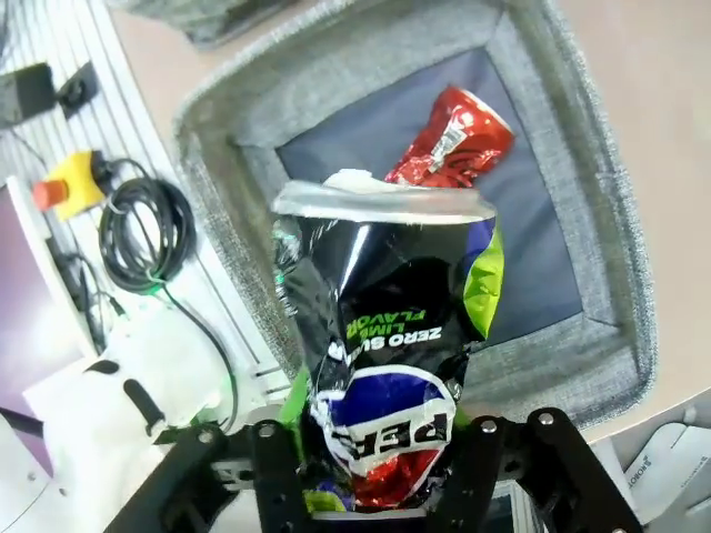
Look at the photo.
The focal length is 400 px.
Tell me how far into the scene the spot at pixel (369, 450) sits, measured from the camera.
Approximately 95 mm.
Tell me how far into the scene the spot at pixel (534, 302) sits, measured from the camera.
Approximately 274 mm.
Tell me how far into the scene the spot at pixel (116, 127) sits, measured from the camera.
Approximately 450 mm.
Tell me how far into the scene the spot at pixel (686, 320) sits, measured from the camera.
Approximately 259 mm.
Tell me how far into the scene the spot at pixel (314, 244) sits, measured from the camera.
Approximately 89 mm.
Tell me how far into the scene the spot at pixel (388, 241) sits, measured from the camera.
Approximately 85 mm.
